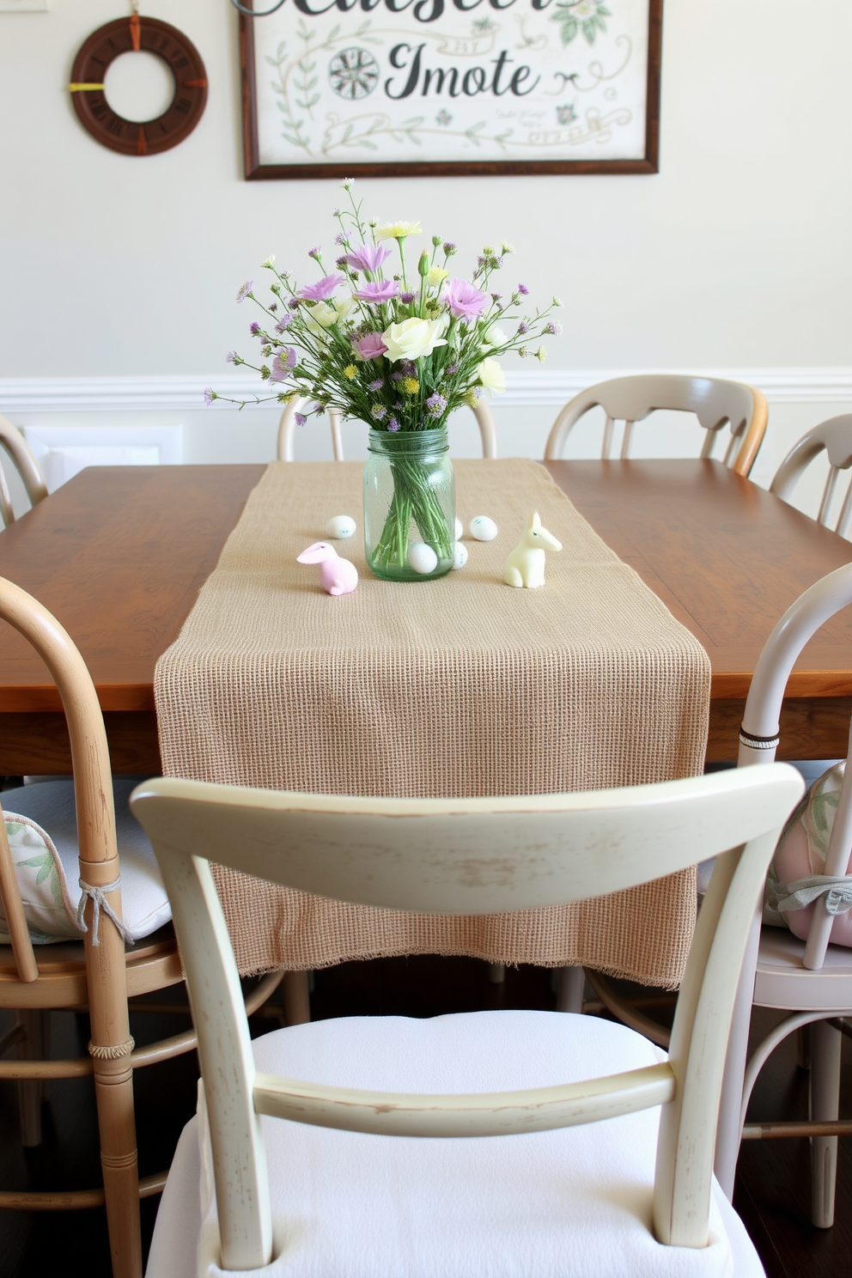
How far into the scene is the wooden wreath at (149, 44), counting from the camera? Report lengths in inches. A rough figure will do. 108
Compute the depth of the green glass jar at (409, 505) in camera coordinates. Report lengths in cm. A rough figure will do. 160
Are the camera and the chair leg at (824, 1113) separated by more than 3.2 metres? no
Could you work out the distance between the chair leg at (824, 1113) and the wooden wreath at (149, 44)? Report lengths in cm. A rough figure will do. 209
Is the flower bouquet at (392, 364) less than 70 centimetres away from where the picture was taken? no
